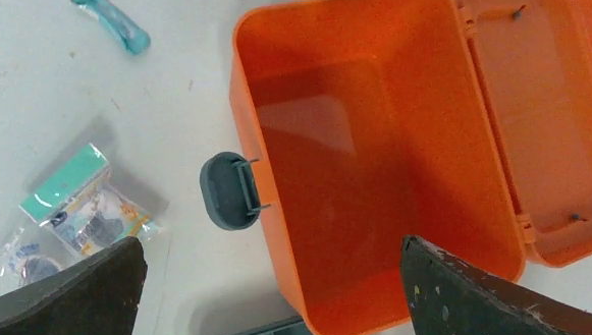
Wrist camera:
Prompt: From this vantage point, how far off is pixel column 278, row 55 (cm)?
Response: roughly 36.0 centimeters

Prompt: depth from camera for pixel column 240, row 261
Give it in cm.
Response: roughly 38.0 centimeters

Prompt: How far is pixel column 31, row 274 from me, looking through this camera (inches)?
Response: roughly 13.3 inches

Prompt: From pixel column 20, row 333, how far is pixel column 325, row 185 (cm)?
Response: roughly 33.7 centimeters

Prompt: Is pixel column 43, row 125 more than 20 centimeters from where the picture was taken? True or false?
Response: true

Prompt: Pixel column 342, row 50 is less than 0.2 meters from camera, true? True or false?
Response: false

